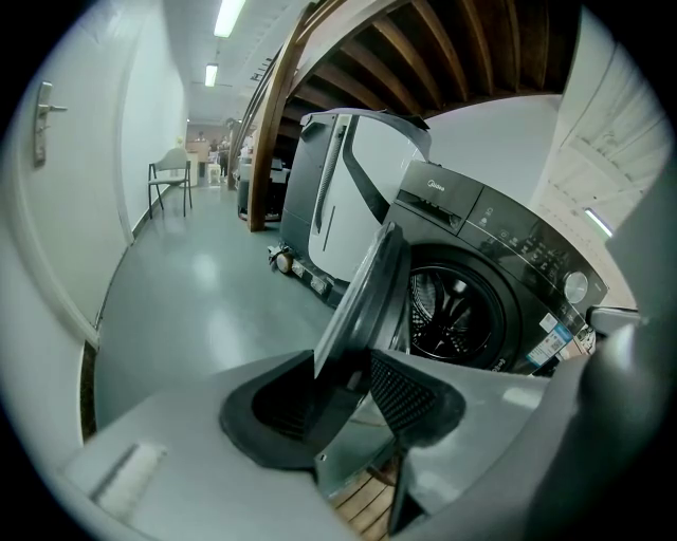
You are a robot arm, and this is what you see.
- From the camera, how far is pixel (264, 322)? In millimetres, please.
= 782
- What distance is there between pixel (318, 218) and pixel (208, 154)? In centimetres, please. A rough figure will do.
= 382
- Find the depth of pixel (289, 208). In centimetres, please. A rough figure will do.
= 87
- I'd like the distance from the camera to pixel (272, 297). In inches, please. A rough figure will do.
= 36
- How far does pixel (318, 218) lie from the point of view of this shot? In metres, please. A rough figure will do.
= 0.76
